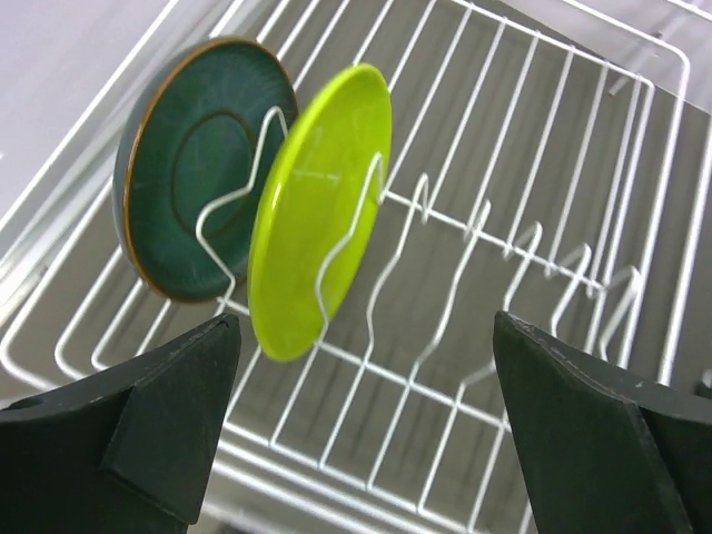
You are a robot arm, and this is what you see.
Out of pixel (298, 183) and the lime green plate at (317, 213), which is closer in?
Pixel (298, 183) sits closer.
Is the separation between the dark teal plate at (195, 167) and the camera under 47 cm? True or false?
True.
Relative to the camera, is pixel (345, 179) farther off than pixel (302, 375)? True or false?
False.
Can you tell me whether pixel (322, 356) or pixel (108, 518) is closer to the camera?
The nearer one is pixel (108, 518).
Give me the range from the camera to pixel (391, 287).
That's 29.5 cm.
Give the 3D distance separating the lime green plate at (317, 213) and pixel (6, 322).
About 21.0 cm apart.
